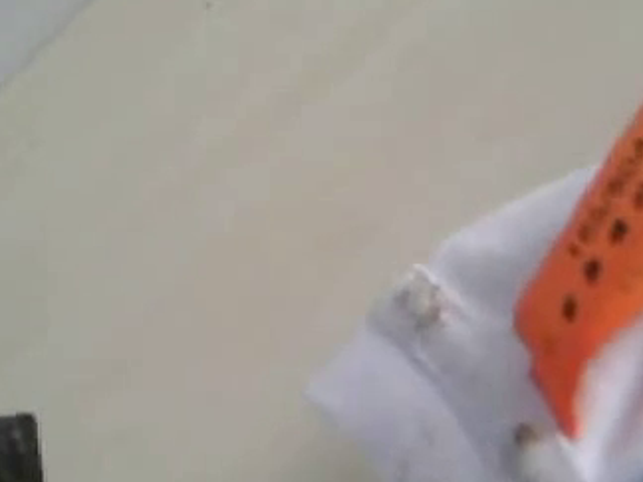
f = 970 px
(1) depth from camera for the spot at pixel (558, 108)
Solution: About 22.0 cm
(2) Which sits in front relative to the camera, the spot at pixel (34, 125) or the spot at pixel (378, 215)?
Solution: The spot at pixel (378, 215)
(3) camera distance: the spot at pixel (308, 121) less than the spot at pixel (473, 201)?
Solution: No
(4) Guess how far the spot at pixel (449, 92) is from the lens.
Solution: About 23.7 cm
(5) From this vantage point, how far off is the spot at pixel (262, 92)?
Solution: About 27.1 cm
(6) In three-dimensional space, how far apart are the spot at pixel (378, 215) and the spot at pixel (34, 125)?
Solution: About 14.1 cm
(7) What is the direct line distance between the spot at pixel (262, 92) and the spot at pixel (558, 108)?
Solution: About 8.7 cm
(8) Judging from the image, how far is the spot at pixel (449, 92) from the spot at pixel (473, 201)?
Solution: About 3.0 cm
